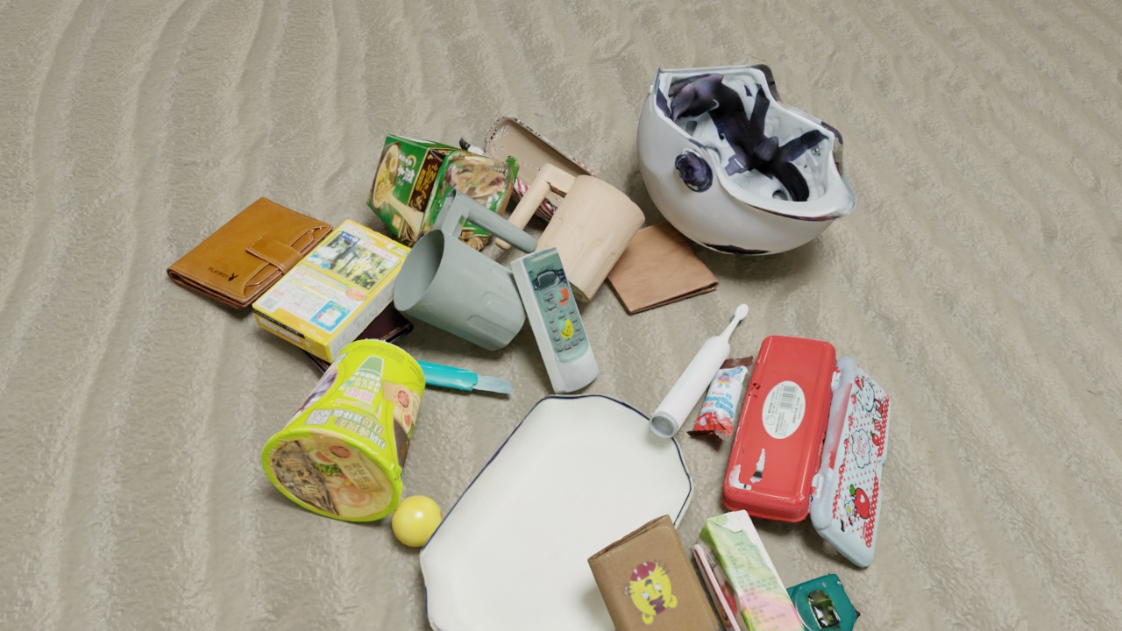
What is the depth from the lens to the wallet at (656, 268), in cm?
88.2
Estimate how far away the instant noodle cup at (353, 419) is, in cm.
66.4
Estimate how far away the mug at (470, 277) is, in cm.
75.5
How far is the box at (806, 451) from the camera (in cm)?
74.2
